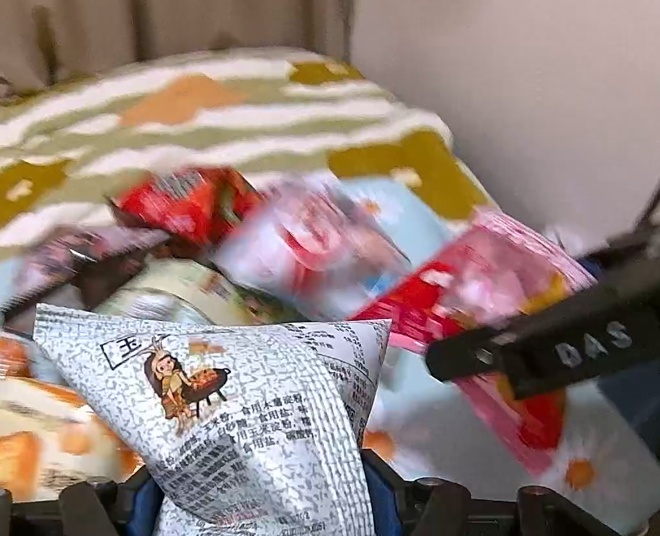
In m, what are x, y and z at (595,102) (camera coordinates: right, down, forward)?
(0.480, -0.314, 0.740)

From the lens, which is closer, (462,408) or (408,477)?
(408,477)

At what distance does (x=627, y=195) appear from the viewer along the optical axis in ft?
2.396

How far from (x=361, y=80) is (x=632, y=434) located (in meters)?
1.072

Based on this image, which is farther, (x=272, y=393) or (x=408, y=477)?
(x=408, y=477)

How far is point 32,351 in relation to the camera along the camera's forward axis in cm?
23.3

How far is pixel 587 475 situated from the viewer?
22.2 centimetres

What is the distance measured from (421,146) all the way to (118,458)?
796 mm

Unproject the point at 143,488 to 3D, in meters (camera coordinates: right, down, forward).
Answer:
(-0.045, 0.053, 0.102)

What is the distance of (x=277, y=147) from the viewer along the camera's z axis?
2.897ft

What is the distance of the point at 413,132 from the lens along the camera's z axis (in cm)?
90.0

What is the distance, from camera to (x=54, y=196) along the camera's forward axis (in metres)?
0.712

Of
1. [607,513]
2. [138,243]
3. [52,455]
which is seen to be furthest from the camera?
[138,243]

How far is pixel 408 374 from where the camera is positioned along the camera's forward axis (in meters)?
0.303

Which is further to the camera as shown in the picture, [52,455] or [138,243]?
[138,243]

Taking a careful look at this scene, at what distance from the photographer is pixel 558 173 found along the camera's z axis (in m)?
0.877

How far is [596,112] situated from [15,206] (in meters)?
1.038

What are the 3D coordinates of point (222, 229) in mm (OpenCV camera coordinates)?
(-69, -26, 309)

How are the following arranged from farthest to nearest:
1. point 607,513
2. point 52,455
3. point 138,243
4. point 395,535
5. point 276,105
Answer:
point 276,105, point 138,243, point 607,513, point 52,455, point 395,535

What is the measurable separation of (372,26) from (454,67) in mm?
381

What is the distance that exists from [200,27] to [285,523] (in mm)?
1505

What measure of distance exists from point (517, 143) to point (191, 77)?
0.748m

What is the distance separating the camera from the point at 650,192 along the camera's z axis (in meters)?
0.682
